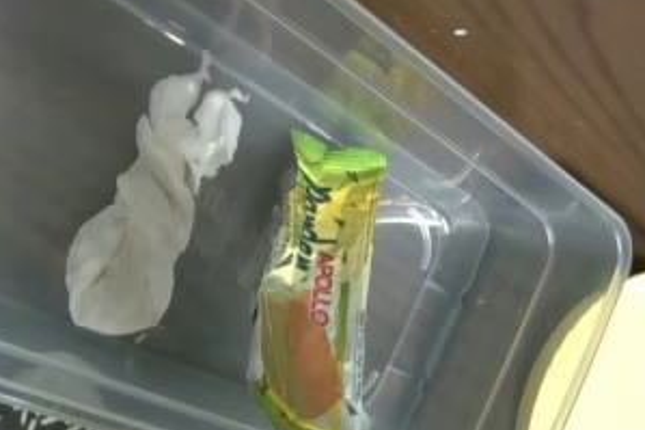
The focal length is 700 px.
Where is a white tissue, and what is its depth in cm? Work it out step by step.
Pixel: (132, 238)
Opposite edges: (96, 329), (207, 74)
Apparent size = √((207 − 96)² + (329 − 74)²) = 278 px
Physical size ≈ 10.1 cm
Distance from the camera = focal length × physical size / apparent size = 700 × 10.1 / 278 = 25.4 cm
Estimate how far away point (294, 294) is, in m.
0.256
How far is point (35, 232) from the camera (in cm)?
25.7
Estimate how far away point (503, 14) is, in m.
0.350
